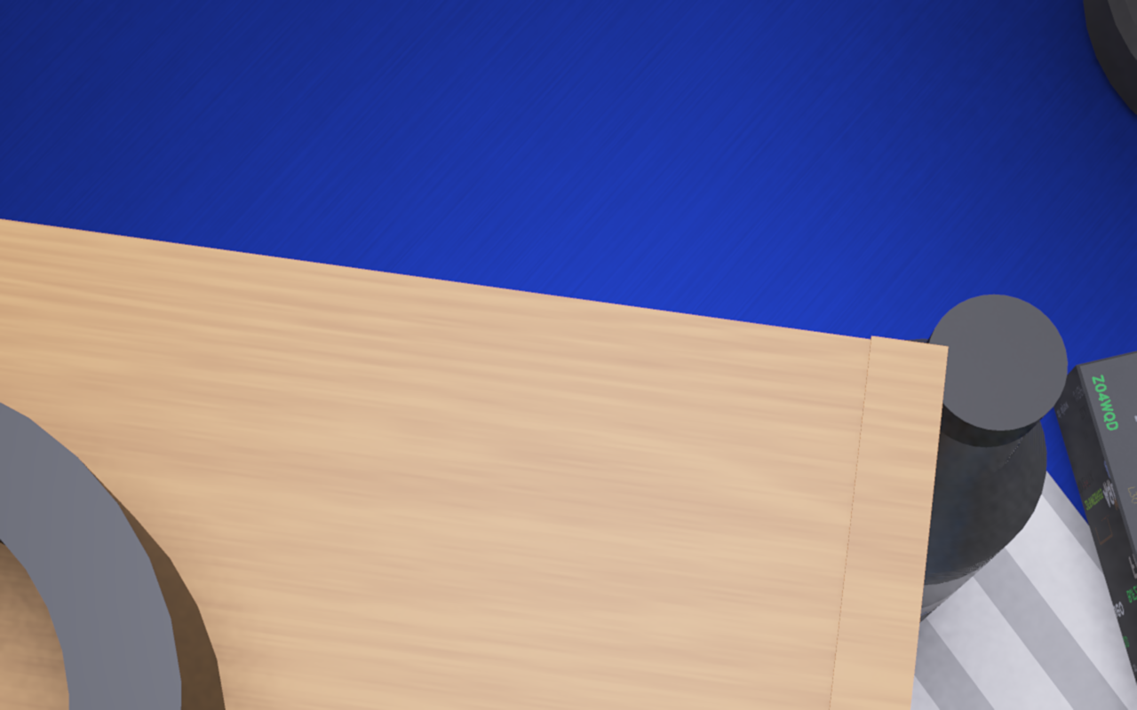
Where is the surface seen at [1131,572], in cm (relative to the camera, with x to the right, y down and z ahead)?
(16.7, 6.5, 68.4)

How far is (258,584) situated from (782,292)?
378mm

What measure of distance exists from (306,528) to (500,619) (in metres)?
0.036

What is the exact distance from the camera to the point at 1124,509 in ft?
2.231

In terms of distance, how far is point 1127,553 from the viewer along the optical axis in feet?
2.241

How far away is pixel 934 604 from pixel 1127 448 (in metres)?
0.084

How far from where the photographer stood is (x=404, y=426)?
15.34 inches

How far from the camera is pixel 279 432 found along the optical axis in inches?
15.33

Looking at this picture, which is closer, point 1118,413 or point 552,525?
point 552,525

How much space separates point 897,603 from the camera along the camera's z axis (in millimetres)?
382

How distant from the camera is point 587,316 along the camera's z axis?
0.395m

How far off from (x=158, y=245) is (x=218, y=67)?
36.8 centimetres

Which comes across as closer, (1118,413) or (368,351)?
(368,351)

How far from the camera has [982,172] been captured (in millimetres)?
748

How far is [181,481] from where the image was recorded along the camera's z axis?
1.270ft

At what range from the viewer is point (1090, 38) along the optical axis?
2.478ft

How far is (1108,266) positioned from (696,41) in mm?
152

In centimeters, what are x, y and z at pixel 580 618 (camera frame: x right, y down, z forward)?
(0.2, 4.4, 38.2)

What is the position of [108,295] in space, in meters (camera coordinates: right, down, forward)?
(-0.079, -0.010, 0.395)

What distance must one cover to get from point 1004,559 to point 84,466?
0.432 meters
